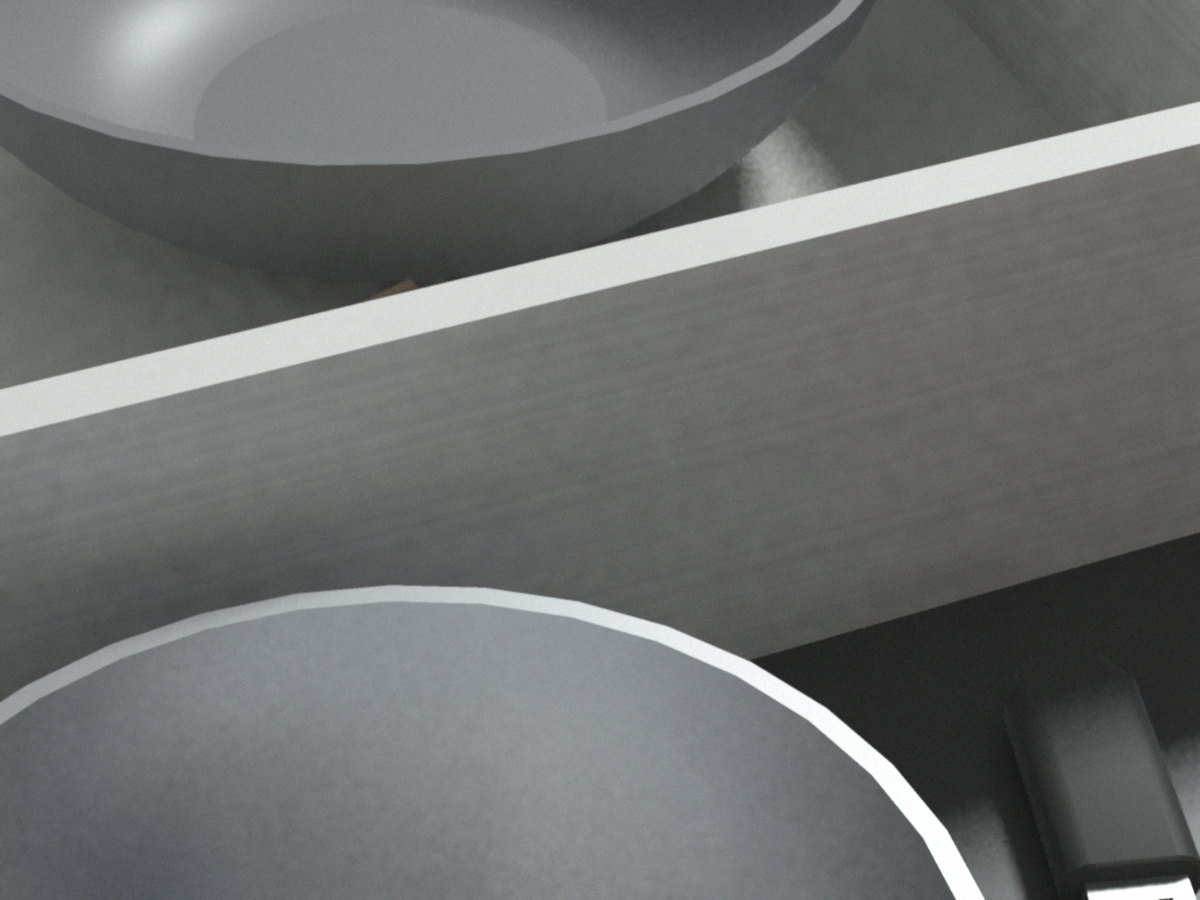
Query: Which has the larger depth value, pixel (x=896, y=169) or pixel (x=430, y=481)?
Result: Pixel (x=896, y=169) is the more distant one.
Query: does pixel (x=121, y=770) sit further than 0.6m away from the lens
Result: No
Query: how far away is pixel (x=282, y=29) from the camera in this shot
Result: Roughly 0.592m from the viewpoint.
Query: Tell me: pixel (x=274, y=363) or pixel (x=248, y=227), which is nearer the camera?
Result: Pixel (x=274, y=363) is nearer.
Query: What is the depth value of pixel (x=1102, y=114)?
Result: That's 0.557m.
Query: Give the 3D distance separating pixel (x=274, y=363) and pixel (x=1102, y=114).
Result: That's roughly 0.204m.
